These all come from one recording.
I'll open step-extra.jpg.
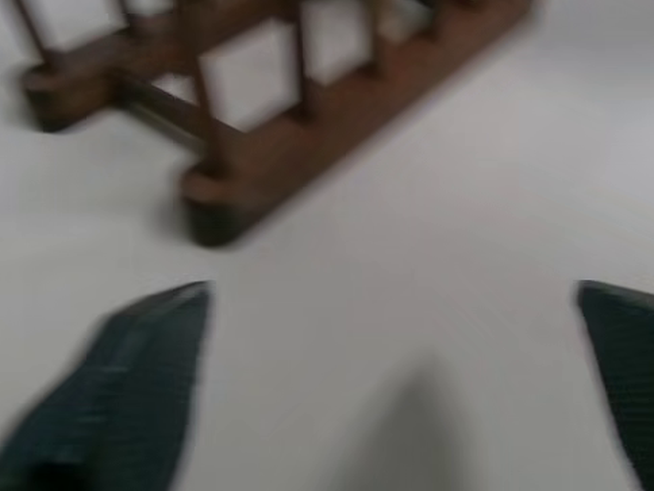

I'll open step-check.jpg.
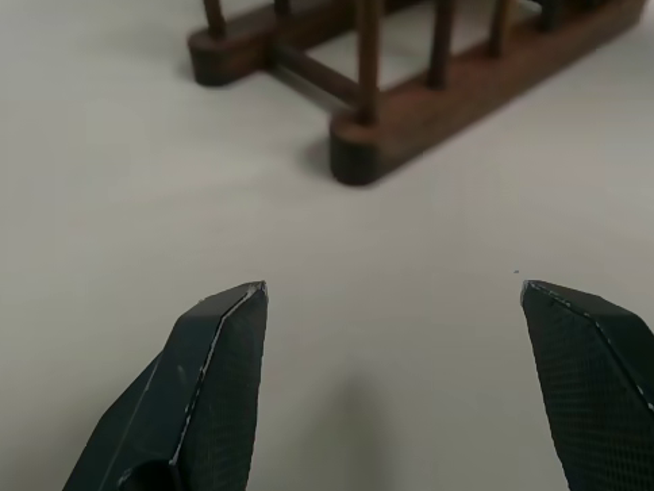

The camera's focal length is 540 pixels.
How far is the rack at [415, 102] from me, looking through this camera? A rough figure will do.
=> 20 centimetres
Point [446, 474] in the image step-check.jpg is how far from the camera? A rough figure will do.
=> 12 centimetres
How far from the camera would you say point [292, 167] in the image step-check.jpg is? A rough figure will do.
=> 21 centimetres
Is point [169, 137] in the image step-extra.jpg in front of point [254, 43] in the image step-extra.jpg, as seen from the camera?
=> Yes
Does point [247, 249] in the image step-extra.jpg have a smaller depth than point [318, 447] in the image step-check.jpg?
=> No
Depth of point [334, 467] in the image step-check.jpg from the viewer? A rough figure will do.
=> 12 centimetres
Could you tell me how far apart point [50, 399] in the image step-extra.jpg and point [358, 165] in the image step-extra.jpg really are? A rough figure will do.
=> 15 centimetres
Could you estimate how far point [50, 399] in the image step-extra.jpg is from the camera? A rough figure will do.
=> 6 centimetres
